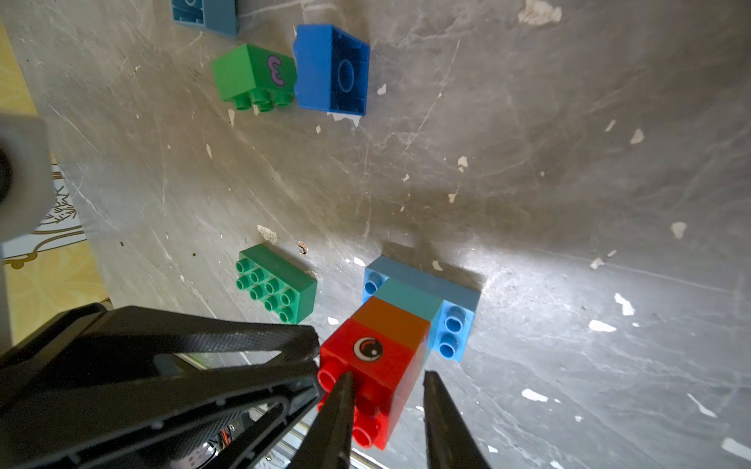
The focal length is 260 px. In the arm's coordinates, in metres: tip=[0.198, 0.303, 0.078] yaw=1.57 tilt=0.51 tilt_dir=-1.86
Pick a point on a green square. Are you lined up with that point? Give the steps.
Green square: at (254, 74)
Where the gripper would land: (385, 386)
Error right in the picture ≈ -0.098 m
Error up in the picture ≈ 0.109 m
Picture right, in the arm's axes = (cos(yaw), sin(yaw)) = (cos(1.57), sin(1.57)) = (0.001, 1.000)
Picture up, in the arm's axes = (-sin(yaw), cos(yaw)) = (-1.000, 0.001)
Move = error right * picture right + error up * picture up = -0.098 * (0.001, 1.000) + 0.109 * (-1.000, 0.001) = (-0.109, -0.098) m
Goal = tip + move = (0.198, 0.303) + (-0.109, -0.098) = (0.089, 0.205) m
Length of the move = sqrt((-0.109)^2 + (-0.098)^2) = 0.147 m
Lined up (within 0.02 m)? 0.147 >= 0.02, so no
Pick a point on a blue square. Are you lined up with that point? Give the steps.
Blue square: at (332, 56)
Where the gripper would land: (385, 386)
Error right in the picture ≈ -0.049 m
Error up in the picture ≈ 0.111 m
Picture right, in the arm's axes = (cos(yaw), sin(yaw)) = (cos(1.57), sin(1.57)) = (0.001, 1.000)
Picture up, in the arm's axes = (-sin(yaw), cos(yaw)) = (-1.000, 0.001)
Move = error right * picture right + error up * picture up = -0.049 * (0.001, 1.000) + 0.111 * (-1.000, 0.001) = (-0.111, -0.049) m
Goal = tip + move = (0.198, 0.303) + (-0.111, -0.049) = (0.087, 0.254) m
Length of the move = sqrt((-0.111)^2 + (-0.049)^2) = 0.121 m
Lined up (within 0.02 m)? 0.121 >= 0.02, so no
